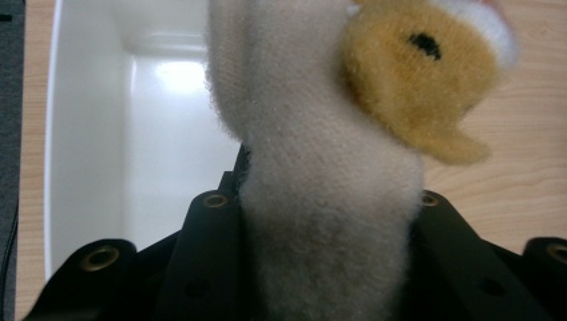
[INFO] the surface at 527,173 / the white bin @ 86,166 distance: 47.1 centimeters
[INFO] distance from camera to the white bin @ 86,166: 24.6 centimeters
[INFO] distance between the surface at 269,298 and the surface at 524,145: 41.0 centimeters
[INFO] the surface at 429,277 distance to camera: 6.1 centimeters
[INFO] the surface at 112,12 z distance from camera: 25.5 centimeters
